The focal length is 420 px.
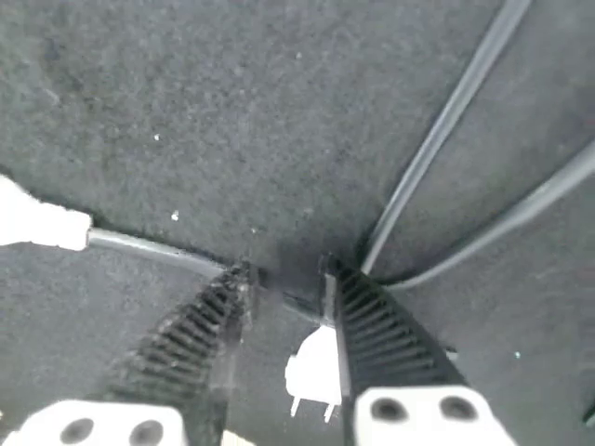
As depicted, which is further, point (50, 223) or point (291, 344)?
point (291, 344)

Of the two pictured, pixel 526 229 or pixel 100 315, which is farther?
pixel 100 315

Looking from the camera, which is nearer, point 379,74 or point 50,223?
point 379,74

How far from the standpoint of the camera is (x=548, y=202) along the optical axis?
118mm

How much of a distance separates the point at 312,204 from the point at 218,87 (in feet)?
0.13

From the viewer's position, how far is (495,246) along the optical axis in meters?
0.13

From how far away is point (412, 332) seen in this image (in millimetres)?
95

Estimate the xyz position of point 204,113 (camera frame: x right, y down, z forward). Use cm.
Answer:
(-2.3, -2.7, 11.0)

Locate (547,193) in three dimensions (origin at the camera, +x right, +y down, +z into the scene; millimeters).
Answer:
(71, -7, 117)

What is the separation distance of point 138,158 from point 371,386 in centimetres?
8.3

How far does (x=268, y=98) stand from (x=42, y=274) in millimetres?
93

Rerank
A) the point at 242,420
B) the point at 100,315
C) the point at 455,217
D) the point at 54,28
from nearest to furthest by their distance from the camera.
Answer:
1. the point at 54,28
2. the point at 455,217
3. the point at 100,315
4. the point at 242,420

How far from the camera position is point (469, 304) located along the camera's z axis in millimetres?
137

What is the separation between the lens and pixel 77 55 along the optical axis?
105mm

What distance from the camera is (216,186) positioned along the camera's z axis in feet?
0.39

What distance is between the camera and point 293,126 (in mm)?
111

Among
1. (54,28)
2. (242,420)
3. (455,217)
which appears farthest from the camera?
(242,420)

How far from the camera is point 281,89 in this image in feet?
0.35

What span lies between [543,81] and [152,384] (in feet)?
0.37

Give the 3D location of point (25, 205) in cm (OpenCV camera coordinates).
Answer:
(-7.7, -0.3, 12.2)

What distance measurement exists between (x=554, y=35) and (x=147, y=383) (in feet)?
0.39

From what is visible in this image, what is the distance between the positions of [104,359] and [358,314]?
4.01 inches

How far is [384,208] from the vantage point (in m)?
0.12
